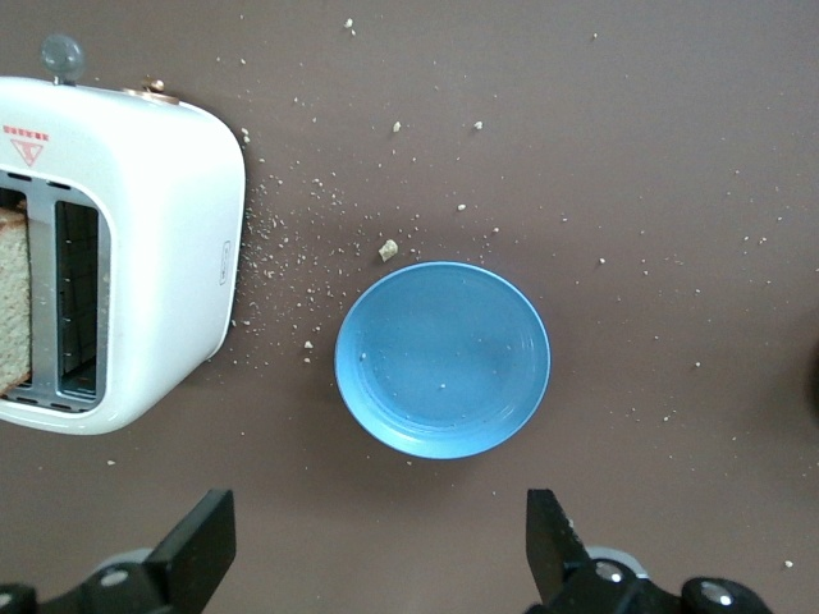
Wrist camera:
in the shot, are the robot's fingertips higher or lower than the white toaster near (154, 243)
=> lower
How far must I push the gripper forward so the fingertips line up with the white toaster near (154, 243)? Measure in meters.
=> around 0.141 meters
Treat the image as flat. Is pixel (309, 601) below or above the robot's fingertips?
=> below
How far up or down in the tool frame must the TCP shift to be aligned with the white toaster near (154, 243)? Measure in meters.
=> 0.092 meters up
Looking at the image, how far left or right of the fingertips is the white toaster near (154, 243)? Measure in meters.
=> 0.146 meters to the left
